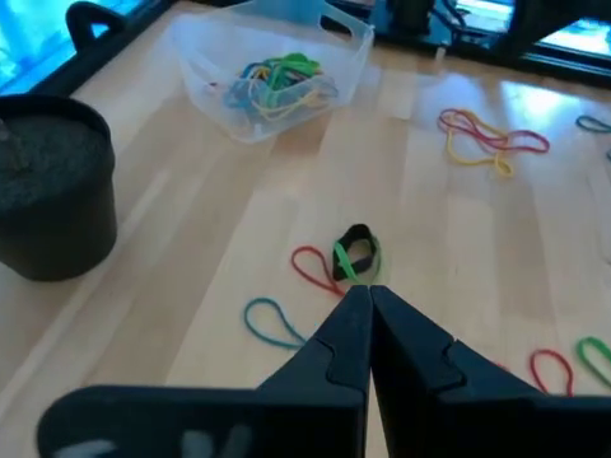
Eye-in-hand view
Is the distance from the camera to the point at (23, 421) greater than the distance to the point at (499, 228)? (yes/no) No
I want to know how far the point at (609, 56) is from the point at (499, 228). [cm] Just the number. 44.2
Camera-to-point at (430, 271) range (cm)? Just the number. 35.4
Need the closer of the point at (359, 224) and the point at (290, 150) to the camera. point at (359, 224)
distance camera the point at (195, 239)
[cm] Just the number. 35.5
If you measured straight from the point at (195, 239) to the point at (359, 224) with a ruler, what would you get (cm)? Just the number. 14.1
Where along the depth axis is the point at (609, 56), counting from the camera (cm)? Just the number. 61.5
